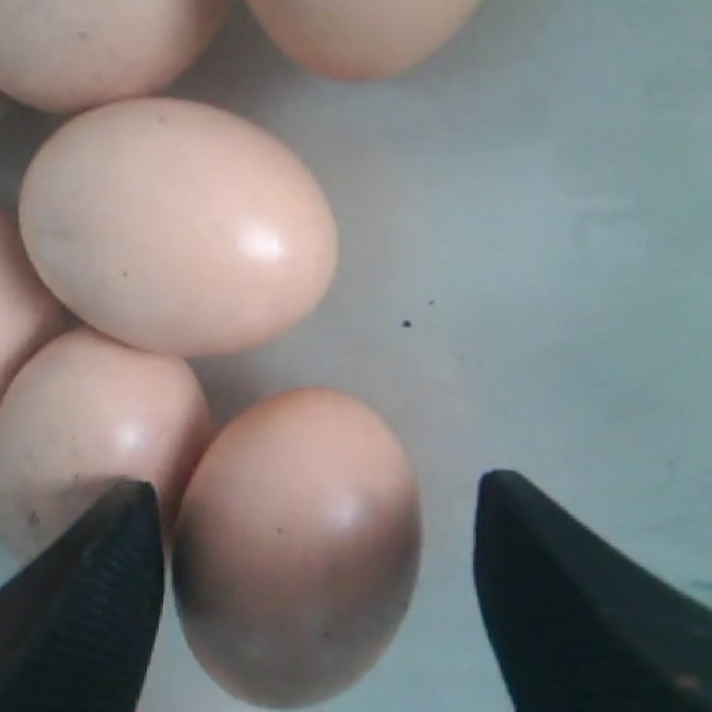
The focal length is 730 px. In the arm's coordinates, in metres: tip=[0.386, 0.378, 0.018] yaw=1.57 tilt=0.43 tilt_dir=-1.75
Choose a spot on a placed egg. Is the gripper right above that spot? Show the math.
Placed egg: pixel (297, 545)
Going straight down, the gripper lands at: (315, 533)
Gap right in the picture ≈ 0.003 m
Gap up in the picture ≈ 0.007 m
Picture right, in the arm's axes = (cos(yaw), sin(yaw)) = (cos(1.57), sin(1.57)) = (0.001, 1.000)
Picture up, in the arm's axes = (-sin(yaw), cos(yaw)) = (-1.000, 0.001)
Move = gap right × picture right + gap up × picture up = 0.003 × (0.001, 1.000) + 0.007 × (-1.000, 0.001) = (-0.007, 0.003) m
Goal = tip + move = (0.386, 0.378) + (-0.007, 0.003) = (0.379, 0.381) m
Length of the move = √((-0.007)² + 0.003²) = 0.008 m
Lined up (within 0.02 m)? 0.008 < 0.02, so yes
